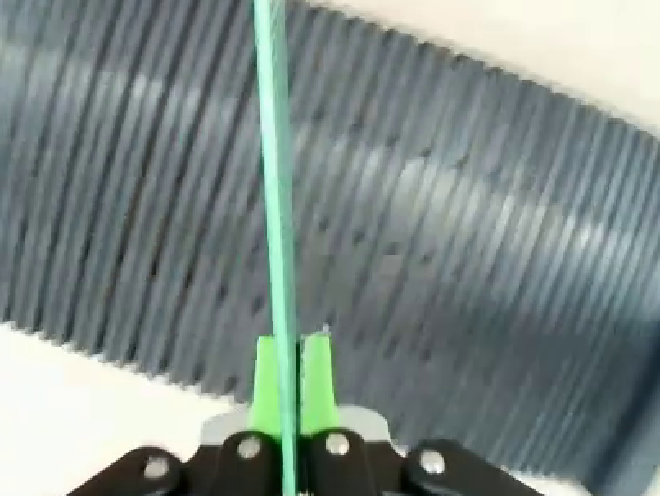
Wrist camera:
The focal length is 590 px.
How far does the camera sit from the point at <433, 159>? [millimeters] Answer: Around 241 millimeters.
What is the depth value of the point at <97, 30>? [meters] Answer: Estimated at 0.221 meters.
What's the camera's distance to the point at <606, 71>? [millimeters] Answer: About 258 millimeters.
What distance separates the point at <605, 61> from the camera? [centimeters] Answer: Approximately 25.7 centimeters.
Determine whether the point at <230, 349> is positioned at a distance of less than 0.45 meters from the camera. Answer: Yes
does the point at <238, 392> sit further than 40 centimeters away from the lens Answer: No
